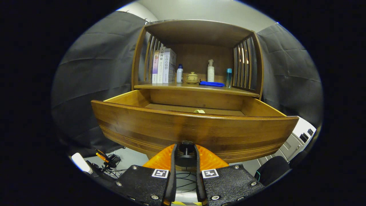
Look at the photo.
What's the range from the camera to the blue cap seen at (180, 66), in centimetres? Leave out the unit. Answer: 51.5
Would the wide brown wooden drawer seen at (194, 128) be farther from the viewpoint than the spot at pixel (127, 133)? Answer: No.
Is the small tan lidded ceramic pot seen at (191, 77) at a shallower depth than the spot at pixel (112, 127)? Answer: No.
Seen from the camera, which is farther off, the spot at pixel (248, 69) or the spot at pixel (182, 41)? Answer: spot at pixel (182, 41)
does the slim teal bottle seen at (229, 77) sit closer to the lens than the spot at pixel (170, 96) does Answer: No.
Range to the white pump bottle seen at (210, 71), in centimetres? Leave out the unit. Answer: 52.9
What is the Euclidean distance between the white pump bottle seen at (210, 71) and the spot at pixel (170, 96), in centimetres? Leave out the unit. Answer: 31.5
